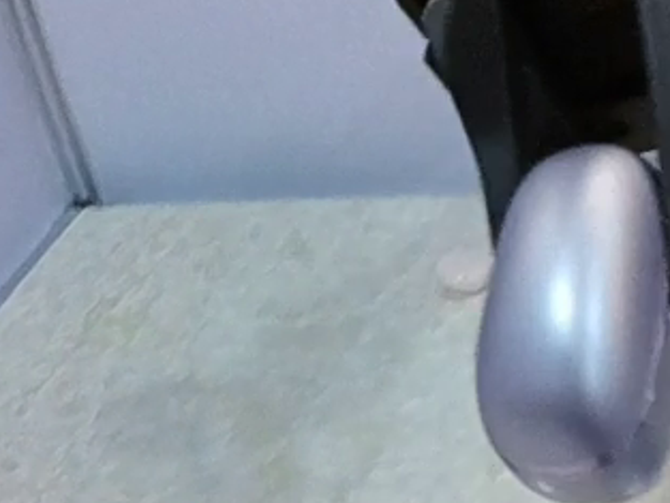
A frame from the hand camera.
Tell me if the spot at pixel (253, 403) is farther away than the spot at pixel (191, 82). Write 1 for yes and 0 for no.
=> 0
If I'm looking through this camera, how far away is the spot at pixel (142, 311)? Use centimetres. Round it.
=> 66 cm
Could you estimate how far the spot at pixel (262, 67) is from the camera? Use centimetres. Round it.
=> 77 cm
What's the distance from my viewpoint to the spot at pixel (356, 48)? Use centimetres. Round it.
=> 73 cm
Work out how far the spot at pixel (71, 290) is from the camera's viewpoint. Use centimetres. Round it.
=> 71 cm
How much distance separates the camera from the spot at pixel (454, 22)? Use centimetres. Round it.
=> 16 cm
